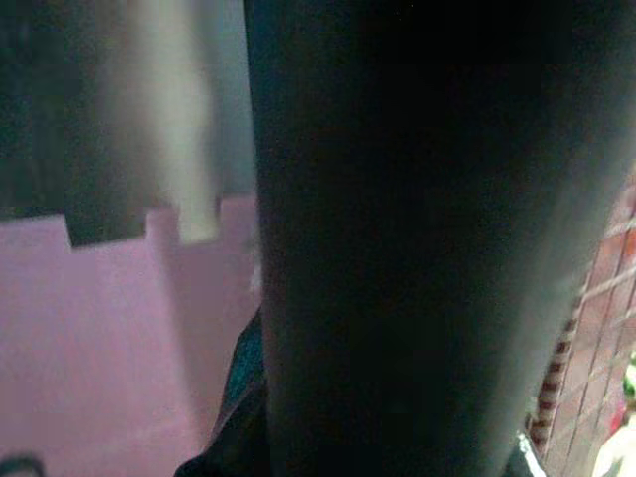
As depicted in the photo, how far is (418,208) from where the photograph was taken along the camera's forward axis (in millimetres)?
52

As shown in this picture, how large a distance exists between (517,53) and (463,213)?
0.019 meters

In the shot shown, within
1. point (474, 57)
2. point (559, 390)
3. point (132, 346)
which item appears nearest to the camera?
point (474, 57)

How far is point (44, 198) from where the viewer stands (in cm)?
35.4

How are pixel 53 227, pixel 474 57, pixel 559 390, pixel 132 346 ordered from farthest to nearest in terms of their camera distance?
1. pixel 132 346
2. pixel 53 227
3. pixel 559 390
4. pixel 474 57

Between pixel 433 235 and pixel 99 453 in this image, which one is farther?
pixel 99 453

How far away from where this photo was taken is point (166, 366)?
1.494 ft

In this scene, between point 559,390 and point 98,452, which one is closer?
point 559,390

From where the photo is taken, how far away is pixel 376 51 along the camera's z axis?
1.81 inches

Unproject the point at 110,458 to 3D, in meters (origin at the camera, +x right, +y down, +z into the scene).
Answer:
(-0.228, 0.250, 0.448)

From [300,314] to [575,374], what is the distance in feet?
0.917

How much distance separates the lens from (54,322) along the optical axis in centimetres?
38.4

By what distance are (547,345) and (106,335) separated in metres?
0.437

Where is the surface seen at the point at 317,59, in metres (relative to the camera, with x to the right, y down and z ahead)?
(0.000, -0.021, 0.048)

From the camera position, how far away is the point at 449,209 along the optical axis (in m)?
0.051

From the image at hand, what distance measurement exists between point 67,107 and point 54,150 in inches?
1.51

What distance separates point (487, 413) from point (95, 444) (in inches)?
19.64

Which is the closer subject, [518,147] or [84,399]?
[518,147]

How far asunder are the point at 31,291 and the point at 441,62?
0.430 meters

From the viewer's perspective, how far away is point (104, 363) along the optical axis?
16.48 inches

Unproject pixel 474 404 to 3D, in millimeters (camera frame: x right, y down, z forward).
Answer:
(24, 26, 61)

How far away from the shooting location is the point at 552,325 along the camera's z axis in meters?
0.065

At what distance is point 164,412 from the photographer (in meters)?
0.468
